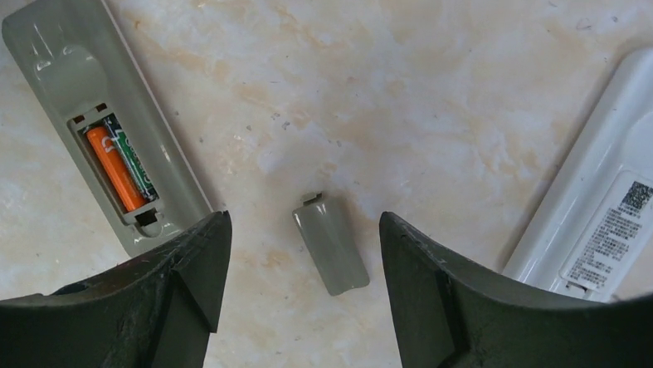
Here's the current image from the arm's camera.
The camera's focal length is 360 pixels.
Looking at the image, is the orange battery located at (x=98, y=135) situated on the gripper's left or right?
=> The answer is left.
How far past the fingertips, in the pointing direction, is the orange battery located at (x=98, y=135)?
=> Around 4.1 cm forward.
